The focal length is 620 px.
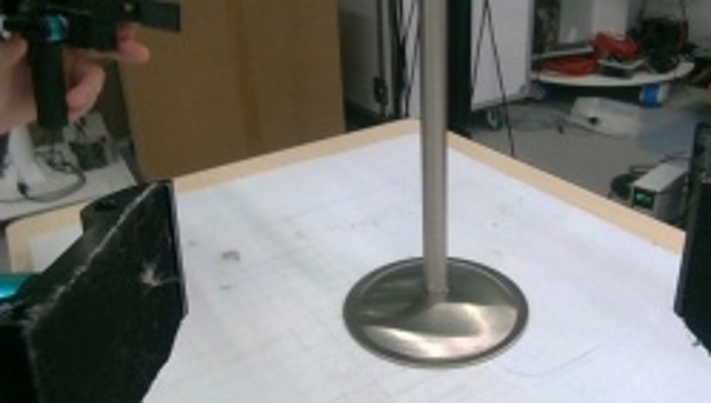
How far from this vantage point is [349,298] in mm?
524

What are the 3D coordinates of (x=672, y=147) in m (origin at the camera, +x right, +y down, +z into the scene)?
(1.304, -0.223, 2.522)

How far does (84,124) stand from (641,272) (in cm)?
236.3

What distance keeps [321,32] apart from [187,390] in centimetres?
188.2

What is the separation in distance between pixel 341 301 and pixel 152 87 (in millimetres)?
1683

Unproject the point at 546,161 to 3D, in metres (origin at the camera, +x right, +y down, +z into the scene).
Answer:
(0.771, -0.161, 2.488)

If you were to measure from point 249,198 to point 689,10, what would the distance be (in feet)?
11.516

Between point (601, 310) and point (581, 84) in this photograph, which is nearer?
point (601, 310)

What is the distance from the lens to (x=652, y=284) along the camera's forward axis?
0.515m

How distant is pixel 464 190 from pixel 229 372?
356mm

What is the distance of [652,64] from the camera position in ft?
10.123

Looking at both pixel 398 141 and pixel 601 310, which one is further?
pixel 398 141

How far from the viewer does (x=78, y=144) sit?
232.1 cm

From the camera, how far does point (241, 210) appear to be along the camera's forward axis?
2.283ft

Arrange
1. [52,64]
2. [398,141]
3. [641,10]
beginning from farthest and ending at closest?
[641,10]
[398,141]
[52,64]

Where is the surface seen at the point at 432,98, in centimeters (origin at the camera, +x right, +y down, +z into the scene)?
(5.2, -7.0, 42.0)

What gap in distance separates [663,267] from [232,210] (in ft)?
1.441

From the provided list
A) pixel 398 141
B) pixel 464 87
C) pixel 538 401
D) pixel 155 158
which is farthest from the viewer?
pixel 155 158

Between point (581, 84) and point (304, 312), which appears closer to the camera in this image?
point (304, 312)

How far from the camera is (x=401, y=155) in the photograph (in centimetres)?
81.1

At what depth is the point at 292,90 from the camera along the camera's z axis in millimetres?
2212

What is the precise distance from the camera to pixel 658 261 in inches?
21.42

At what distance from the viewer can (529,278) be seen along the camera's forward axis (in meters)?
0.537
